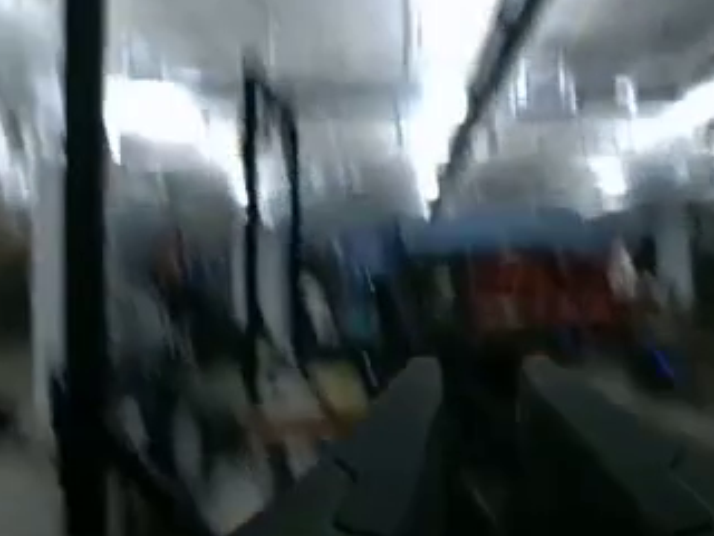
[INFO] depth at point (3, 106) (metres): 3.91
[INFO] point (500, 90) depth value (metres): 3.96
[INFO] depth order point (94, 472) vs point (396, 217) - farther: point (396, 217)
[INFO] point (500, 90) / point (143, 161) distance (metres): 1.92
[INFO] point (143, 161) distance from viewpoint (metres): 3.61
